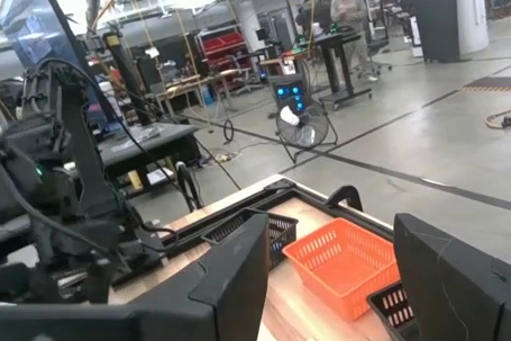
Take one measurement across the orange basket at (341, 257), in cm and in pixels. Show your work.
Physical size ≈ 11.8 cm
Edges: (313, 291), (372, 234)
Size in pixels = √((372 - 313)² + (291 - 234)²) = 82 px
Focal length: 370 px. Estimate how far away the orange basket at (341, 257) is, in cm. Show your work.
Distance = focal length · physical size / size in pixels = 370 · 11.8 / 82 = 53.2 cm
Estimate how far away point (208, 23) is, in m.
4.752
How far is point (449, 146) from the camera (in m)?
2.945
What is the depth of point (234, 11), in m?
4.781
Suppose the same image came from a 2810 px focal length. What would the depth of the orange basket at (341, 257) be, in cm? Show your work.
Distance = focal length · physical size / size in pixels = 2810 · 11.8 / 82 = 404.4 cm
